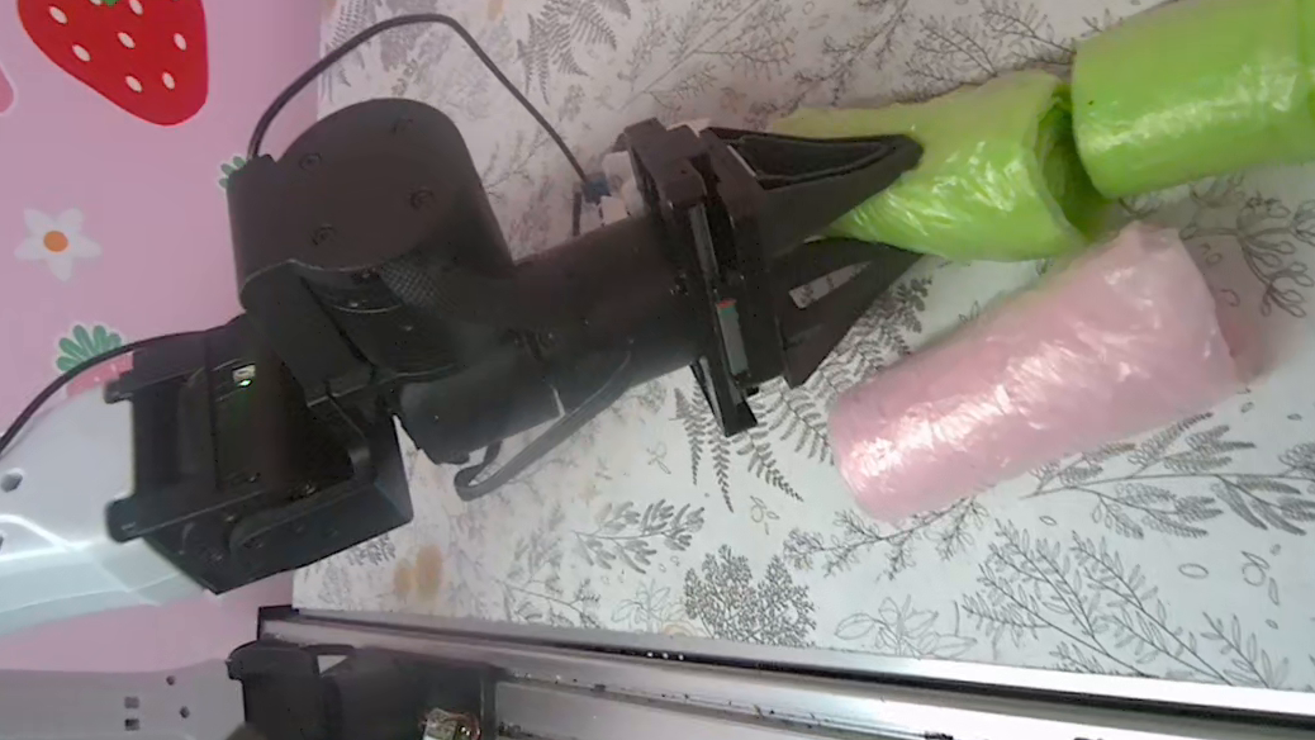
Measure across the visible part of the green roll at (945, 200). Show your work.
True size ≈ 5.7 cm
Endpoints: (928, 101), (956, 262)
Size in pixels = sqrt((956 - 928)^2 + (262 - 101)^2) = 163 px
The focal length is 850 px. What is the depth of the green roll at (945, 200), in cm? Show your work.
Depth = focal length * true size / size in pixels = 850 * 5.7 / 163 = 29.7 cm
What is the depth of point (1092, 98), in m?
0.276
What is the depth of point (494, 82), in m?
0.643
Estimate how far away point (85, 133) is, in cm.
80.6
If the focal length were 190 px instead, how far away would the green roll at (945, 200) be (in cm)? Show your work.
Depth = focal length * true size / size in pixels = 190 * 5.7 / 163 = 6.6 cm
